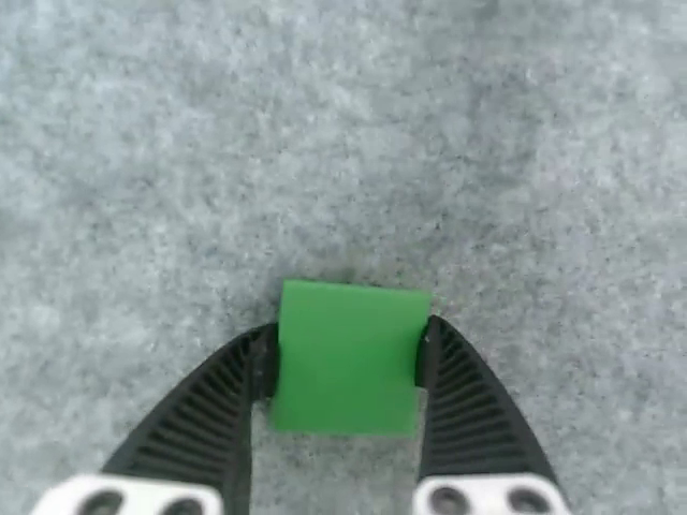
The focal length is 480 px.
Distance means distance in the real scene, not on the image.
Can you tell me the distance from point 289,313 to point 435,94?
67 mm

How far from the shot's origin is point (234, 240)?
117mm

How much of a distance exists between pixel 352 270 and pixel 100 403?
0.221 ft

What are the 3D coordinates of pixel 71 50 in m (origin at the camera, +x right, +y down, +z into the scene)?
(-0.064, -0.047, 0.109)

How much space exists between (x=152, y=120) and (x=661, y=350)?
0.15 metres

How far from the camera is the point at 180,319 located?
11.6 centimetres

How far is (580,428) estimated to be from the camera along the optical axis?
139mm

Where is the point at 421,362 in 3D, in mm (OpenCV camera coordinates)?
(15, 24, 112)

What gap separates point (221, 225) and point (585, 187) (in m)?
0.10

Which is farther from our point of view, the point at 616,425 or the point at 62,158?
the point at 616,425

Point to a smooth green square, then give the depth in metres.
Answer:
(349,359), 0.114 metres

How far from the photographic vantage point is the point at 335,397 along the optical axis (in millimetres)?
114

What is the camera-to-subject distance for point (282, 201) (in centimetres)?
11.9

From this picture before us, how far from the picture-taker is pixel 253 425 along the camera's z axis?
121mm

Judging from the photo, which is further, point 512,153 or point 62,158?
point 512,153

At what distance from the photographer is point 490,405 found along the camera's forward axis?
0.306 ft

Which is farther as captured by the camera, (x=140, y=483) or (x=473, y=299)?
(x=473, y=299)

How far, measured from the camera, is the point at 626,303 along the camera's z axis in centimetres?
13.9
